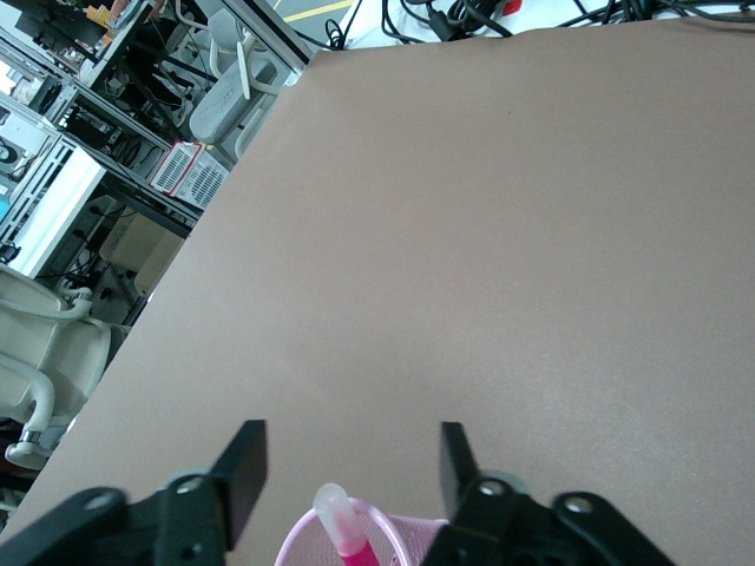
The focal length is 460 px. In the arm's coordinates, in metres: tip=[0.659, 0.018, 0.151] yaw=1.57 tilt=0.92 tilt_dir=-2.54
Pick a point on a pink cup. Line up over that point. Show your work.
Pink cup: pixel (414, 533)
Spot straight below the gripper: (521, 516)
Error right in the image: about -0.023 m
Error up in the image: about -0.014 m
Image right, in the arm's axes = (cos(yaw), sin(yaw)) = (cos(1.57), sin(1.57)) = (0.001, 1.000)
Image up, in the arm's axes = (-sin(yaw), cos(yaw)) = (-1.000, 0.001)
Move = error right * image right + error up * image up = -0.023 * (0.001, 1.000) + (-0.014) * (-1.000, 0.001) = (0.014, -0.023) m
Goal = tip + move = (0.659, 0.018) + (0.014, -0.023) = (0.673, -0.005) m
Length of the move = sqrt(0.014^2 + (-0.023)^2) = 0.027 m
Lined up before the move (within 0.02 m)? 0.027 >= 0.02, so no
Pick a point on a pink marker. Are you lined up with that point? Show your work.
Pink marker: pixel (342, 528)
Spot straight below the gripper: (521, 516)
Error right in the image: about -0.027 m
Error up in the image: about -0.017 m
Image right, in the arm's axes = (cos(yaw), sin(yaw)) = (cos(1.57), sin(1.57)) = (0.001, 1.000)
Image up, in the arm's axes = (-sin(yaw), cos(yaw)) = (-1.000, 0.001)
Move = error right * image right + error up * image up = -0.027 * (0.001, 1.000) + (-0.017) * (-1.000, 0.001) = (0.017, -0.027) m
Goal = tip + move = (0.659, 0.018) + (0.017, -0.027) = (0.676, -0.009) m
Length of the move = sqrt(0.017^2 + (-0.027)^2) = 0.032 m
Lined up (within 0.02 m)? 0.032 >= 0.02, so no
